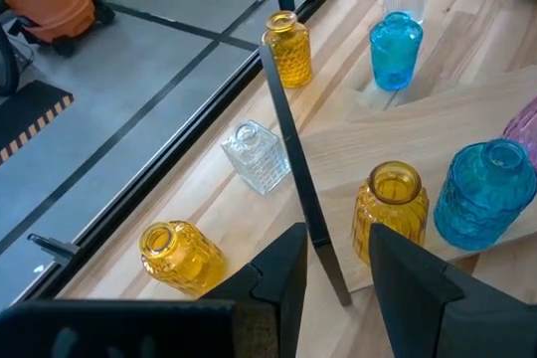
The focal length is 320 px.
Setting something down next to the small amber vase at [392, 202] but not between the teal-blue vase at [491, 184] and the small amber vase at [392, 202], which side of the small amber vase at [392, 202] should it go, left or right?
left
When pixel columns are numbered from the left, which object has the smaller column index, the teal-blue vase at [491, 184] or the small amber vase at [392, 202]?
the small amber vase
